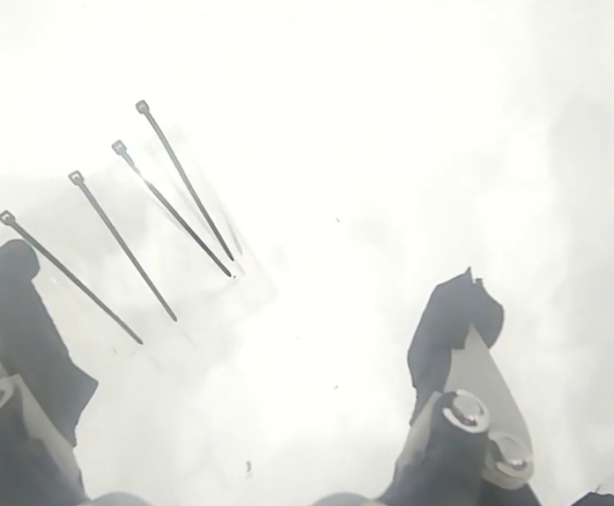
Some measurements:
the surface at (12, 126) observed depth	16.8 cm
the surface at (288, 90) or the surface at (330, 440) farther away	the surface at (330, 440)
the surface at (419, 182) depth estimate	27.3 cm
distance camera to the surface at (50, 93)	17.4 cm
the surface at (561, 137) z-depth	31.8 cm
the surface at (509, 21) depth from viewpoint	28.3 cm
